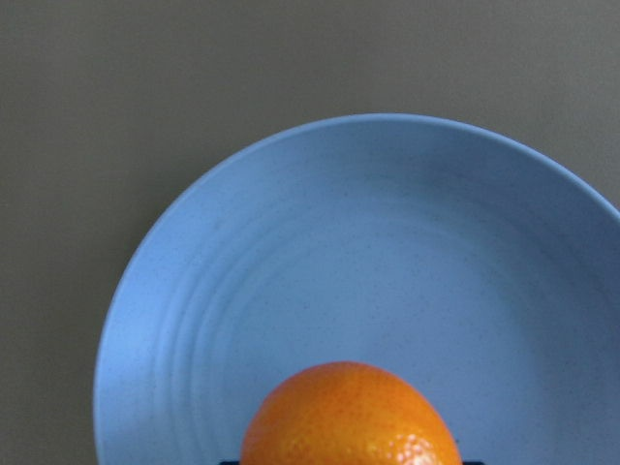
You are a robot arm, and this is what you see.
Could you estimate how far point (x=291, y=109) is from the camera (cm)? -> 20.4
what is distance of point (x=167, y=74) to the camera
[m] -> 0.214
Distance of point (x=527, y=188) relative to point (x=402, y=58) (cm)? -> 7.8
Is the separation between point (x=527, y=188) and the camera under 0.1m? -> No.
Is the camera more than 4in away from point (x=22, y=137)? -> Yes.
